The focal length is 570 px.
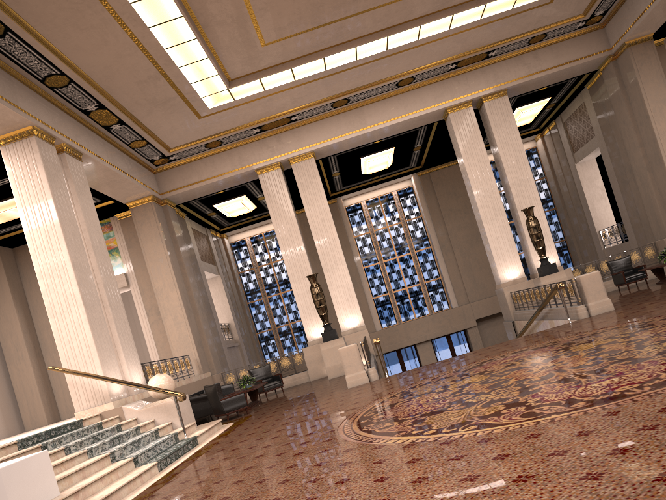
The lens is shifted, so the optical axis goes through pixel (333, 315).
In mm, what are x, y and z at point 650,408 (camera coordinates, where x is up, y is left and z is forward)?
(-635, -2174, 3929)

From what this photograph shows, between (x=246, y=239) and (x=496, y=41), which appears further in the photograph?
(x=246, y=239)

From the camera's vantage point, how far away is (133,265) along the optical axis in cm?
1700

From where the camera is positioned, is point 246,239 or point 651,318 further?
point 246,239

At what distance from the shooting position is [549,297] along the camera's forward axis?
11.7m

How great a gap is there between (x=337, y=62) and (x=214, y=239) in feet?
34.2

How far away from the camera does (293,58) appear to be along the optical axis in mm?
13187

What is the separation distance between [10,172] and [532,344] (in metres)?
9.80

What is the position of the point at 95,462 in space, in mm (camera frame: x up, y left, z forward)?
(-1901, 3075, 7433)

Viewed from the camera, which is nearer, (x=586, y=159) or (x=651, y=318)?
(x=651, y=318)

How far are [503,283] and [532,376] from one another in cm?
1019

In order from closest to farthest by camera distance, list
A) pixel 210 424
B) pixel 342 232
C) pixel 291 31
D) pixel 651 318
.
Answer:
pixel 651 318 → pixel 210 424 → pixel 291 31 → pixel 342 232

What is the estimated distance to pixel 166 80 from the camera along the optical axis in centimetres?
1222

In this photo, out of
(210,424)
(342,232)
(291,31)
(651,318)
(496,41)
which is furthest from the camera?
(342,232)

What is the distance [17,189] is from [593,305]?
36.1ft

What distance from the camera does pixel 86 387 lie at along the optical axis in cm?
1041

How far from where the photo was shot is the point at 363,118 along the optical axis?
647 inches

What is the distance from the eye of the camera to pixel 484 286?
22.9 m

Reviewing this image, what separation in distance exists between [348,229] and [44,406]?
42.1 feet

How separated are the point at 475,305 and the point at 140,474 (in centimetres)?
1751

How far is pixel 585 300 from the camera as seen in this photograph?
11.1 m

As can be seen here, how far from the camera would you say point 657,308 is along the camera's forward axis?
9120mm

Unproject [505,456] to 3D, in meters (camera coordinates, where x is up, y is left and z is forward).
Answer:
(-0.94, -1.15, 3.83)
